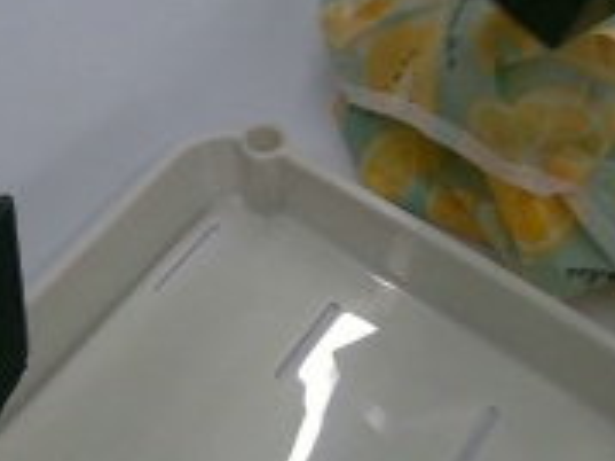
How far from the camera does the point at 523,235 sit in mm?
234

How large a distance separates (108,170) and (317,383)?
124 mm

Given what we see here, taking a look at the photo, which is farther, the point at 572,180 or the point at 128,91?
the point at 128,91

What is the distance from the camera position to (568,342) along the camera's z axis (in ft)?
0.781

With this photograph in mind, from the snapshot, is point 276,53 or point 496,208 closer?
point 496,208

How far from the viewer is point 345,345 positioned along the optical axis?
0.263 meters

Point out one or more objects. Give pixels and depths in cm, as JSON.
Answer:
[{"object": "tray", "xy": [255, 142], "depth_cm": 26.9}]

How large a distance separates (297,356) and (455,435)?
0.057 m

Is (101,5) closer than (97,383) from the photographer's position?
No

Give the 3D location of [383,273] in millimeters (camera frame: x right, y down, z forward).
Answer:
(27, 15, 274)

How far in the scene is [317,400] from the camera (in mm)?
252

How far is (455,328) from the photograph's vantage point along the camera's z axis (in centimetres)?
26.7

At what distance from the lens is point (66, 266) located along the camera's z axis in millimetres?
235

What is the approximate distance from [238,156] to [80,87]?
102mm

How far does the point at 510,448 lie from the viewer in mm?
246

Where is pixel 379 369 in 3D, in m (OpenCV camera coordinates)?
(0.024, 0.047, 0.258)

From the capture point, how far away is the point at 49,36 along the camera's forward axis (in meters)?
0.341

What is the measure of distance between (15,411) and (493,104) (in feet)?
0.597
